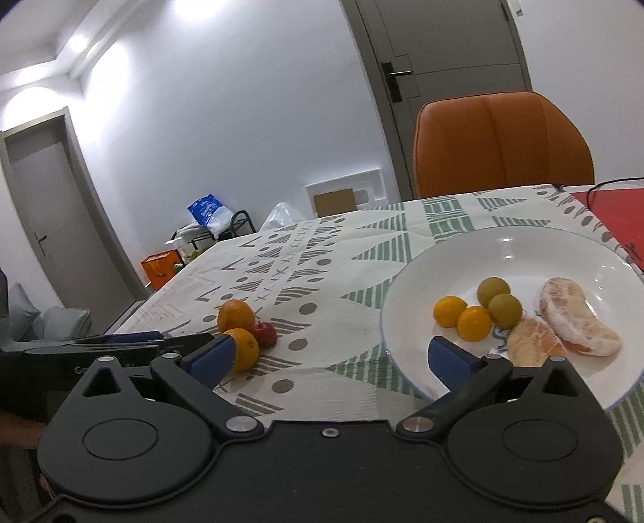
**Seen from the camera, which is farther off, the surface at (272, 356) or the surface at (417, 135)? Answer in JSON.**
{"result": "surface at (417, 135)"}

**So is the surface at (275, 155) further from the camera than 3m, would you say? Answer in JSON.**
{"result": false}

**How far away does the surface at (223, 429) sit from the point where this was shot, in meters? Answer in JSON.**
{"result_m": 0.05}

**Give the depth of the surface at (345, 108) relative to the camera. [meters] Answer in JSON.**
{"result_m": 1.51}

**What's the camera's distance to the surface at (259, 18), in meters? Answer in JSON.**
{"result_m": 1.30}

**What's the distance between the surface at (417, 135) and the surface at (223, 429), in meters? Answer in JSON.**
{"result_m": 0.70}

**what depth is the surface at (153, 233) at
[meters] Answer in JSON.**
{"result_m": 2.34}

